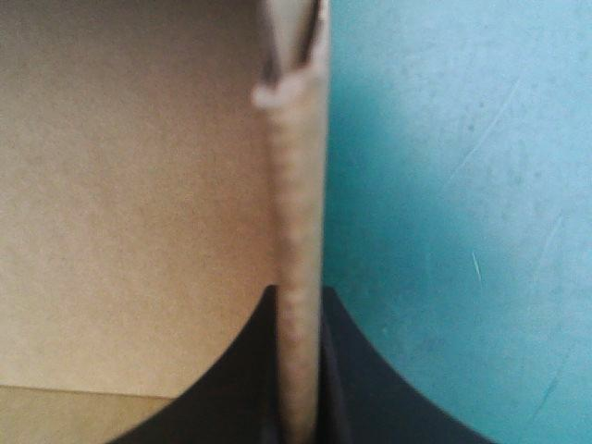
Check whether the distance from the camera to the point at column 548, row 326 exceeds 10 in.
No
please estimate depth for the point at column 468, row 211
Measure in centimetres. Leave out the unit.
19
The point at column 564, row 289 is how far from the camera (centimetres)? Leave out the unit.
18
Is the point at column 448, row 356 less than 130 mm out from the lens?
No
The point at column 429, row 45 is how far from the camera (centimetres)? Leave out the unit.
19
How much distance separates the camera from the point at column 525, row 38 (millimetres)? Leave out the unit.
177
